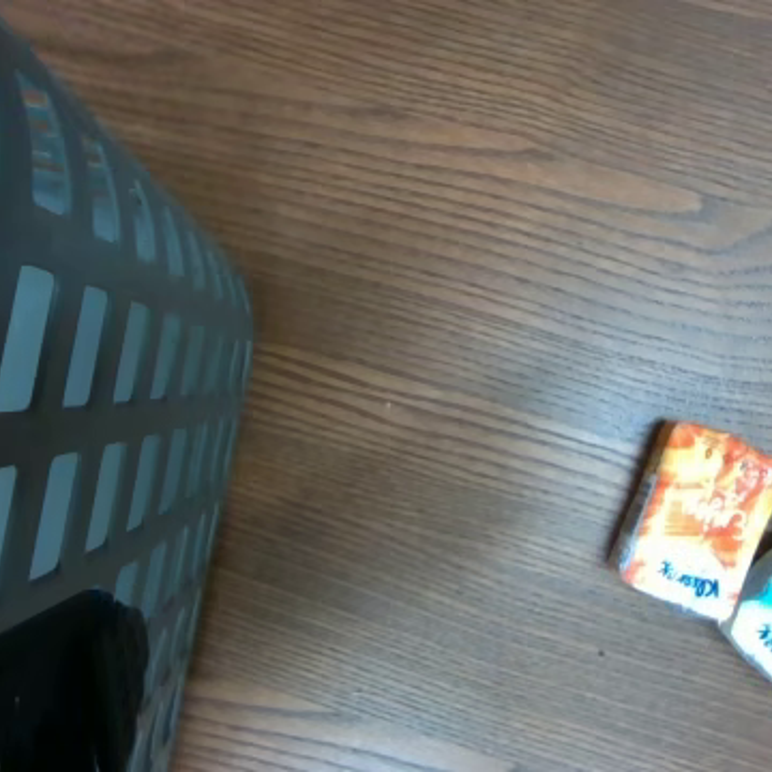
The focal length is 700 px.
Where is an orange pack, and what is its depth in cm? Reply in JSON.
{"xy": [704, 502], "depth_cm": 30.3}
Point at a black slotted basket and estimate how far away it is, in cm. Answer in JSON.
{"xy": [18, 331], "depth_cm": 12.0}
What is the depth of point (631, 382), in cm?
33.1
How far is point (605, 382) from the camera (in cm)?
33.1
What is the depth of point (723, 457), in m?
0.30
